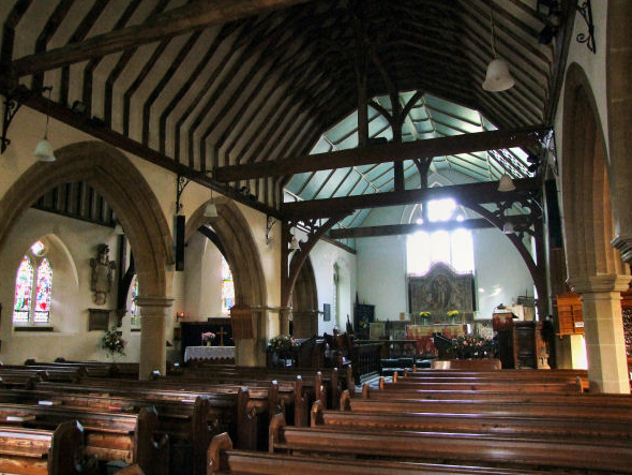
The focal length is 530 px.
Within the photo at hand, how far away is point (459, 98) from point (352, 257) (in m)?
11.1

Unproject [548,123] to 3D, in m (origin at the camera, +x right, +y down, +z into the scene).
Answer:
(3.67, -1.79, 8.31)

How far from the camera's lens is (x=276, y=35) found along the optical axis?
9683mm

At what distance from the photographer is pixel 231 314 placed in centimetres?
1224

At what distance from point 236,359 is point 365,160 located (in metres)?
5.95

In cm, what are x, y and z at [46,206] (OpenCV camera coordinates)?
(-580, -67, 1135)

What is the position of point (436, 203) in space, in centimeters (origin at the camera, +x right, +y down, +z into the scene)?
(478, -136, 2094)

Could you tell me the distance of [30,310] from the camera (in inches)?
461

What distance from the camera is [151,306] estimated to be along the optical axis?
9.14m

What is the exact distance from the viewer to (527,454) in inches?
100

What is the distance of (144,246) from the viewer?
9.16 metres

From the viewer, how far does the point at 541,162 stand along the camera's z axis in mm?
10223

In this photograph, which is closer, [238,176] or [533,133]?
[533,133]

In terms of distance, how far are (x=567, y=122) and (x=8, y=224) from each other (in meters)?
7.18

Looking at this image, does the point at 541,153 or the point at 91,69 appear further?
the point at 541,153

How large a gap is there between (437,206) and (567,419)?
17.8 meters

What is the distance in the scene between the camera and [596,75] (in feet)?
16.2

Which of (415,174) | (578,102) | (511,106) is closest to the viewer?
(578,102)

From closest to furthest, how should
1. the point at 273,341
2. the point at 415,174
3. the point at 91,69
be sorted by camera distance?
1. the point at 91,69
2. the point at 273,341
3. the point at 415,174

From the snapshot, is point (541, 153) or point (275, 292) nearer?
point (541, 153)

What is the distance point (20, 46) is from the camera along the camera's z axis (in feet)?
21.4

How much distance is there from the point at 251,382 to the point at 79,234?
7429 millimetres

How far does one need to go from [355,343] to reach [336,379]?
29.1 feet
